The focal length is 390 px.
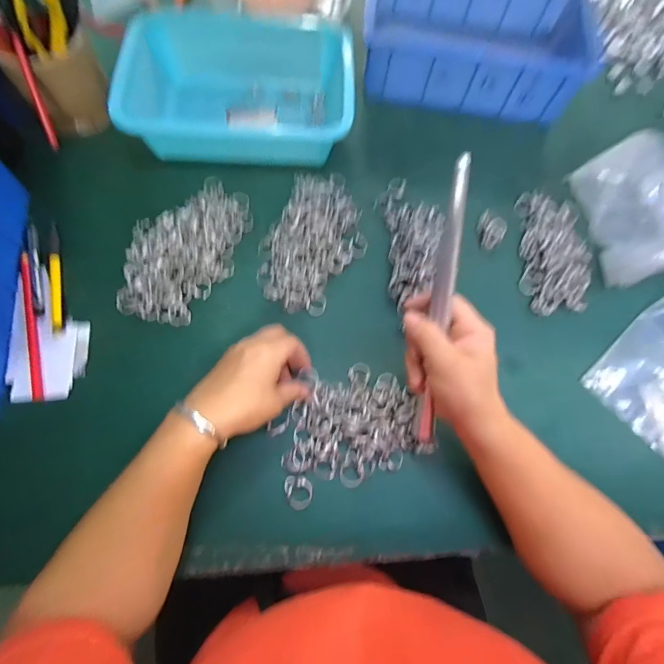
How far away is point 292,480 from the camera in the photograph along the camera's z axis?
36.7 centimetres

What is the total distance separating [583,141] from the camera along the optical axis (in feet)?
1.69

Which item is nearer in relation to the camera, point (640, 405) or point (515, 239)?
point (640, 405)

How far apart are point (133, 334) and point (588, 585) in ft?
1.52

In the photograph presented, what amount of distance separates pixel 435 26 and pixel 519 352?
540 mm

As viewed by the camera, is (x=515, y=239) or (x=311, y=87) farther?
(x=311, y=87)

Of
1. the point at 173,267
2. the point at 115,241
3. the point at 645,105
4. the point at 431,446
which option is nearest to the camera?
the point at 431,446

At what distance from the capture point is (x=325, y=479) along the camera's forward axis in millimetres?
366

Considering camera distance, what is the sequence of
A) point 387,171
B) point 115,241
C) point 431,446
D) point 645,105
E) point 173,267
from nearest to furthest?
point 431,446 < point 173,267 < point 115,241 < point 387,171 < point 645,105

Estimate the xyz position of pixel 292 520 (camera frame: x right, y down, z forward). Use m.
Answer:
(-0.036, 0.174, 0.356)

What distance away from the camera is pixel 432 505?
37.2 centimetres

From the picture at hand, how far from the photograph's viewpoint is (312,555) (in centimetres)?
34.8

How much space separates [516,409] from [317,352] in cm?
22.4

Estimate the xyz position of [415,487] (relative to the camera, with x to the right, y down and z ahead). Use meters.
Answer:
(0.081, 0.152, 0.377)

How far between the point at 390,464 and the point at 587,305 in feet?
0.96

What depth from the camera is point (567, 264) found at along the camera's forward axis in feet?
1.45

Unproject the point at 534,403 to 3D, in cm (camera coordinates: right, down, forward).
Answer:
(21.6, 7.7, 41.2)

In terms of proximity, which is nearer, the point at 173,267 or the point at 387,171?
the point at 173,267

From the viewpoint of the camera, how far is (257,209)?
1.543 ft

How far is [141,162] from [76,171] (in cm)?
7.5

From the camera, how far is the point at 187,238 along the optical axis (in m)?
0.42

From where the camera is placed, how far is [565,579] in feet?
0.98

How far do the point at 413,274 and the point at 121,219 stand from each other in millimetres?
354
